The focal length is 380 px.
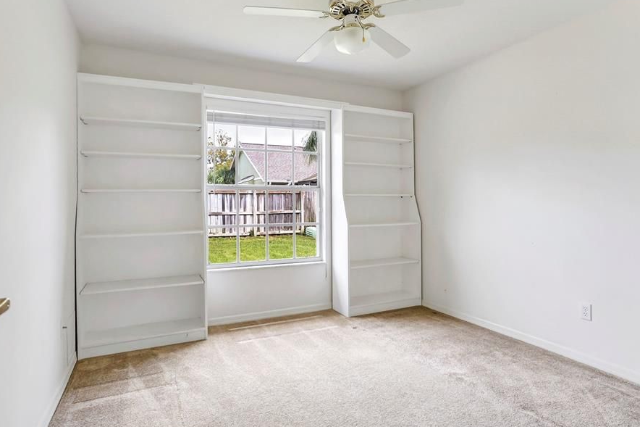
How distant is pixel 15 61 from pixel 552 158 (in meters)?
3.46

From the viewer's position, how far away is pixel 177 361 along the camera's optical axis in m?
2.94

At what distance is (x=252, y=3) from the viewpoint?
105 inches

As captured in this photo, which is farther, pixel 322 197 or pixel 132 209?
pixel 322 197

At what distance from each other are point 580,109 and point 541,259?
1.20m

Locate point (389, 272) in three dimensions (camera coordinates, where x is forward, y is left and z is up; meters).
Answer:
(4.61, -0.85, -0.71)

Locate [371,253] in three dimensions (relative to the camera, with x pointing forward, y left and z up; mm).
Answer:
(4498, -606, -472)

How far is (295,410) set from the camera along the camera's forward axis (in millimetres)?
2225

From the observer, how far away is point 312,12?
224 centimetres

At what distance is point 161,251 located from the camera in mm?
3528

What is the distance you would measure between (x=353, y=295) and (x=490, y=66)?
276 centimetres

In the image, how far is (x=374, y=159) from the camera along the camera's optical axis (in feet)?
14.8

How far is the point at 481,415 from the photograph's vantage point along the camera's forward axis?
2130 millimetres

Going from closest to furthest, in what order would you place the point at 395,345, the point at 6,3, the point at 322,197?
the point at 6,3 < the point at 395,345 < the point at 322,197

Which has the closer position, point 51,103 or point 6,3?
point 6,3

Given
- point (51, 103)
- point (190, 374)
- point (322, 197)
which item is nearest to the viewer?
point (51, 103)

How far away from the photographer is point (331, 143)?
4312 mm

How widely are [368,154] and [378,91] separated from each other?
0.81m

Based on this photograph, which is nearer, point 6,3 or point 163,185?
point 6,3

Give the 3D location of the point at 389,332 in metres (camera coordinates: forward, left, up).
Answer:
(3.55, -0.66, -1.11)

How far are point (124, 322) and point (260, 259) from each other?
139 cm

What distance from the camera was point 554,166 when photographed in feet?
9.86

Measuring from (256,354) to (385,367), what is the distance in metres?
1.02
